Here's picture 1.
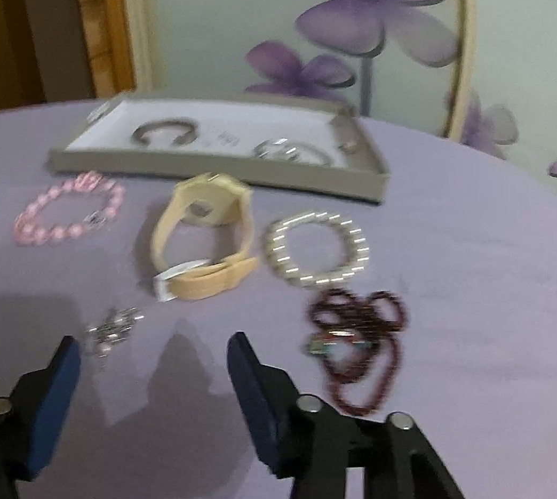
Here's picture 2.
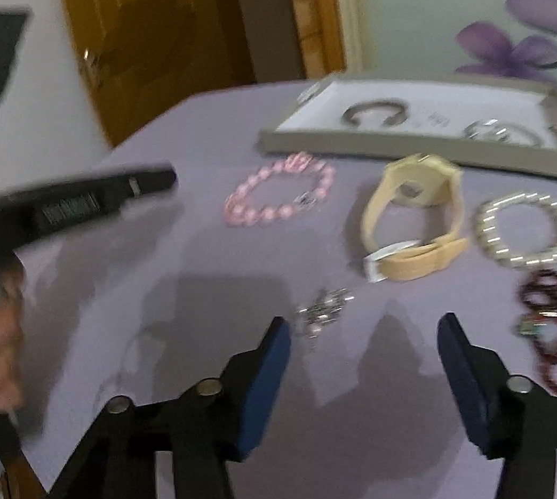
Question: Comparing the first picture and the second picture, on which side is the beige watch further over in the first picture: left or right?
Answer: left

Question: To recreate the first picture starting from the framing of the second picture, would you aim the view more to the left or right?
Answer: right

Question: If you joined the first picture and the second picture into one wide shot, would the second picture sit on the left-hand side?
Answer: yes

